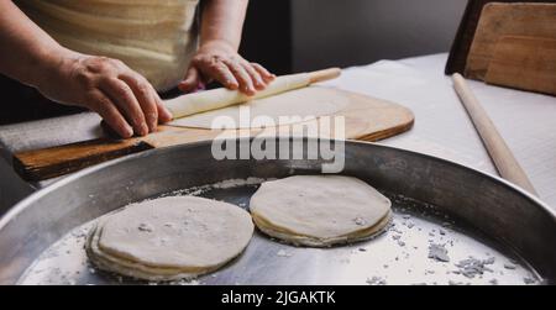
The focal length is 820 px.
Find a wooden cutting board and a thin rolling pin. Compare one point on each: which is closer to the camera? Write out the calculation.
Wooden cutting board: pixel (99, 151), depth ≈ 101.4 cm
Thin rolling pin: pixel (240, 98), depth ≈ 124.0 cm
Depths: 101.4 < 124.0
Answer: wooden cutting board
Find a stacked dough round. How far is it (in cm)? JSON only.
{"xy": [169, 237], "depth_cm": 85.3}
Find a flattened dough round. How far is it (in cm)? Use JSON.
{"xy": [274, 109], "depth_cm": 122.0}
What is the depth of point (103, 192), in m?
0.89
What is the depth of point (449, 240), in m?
0.85
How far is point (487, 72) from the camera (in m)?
1.42
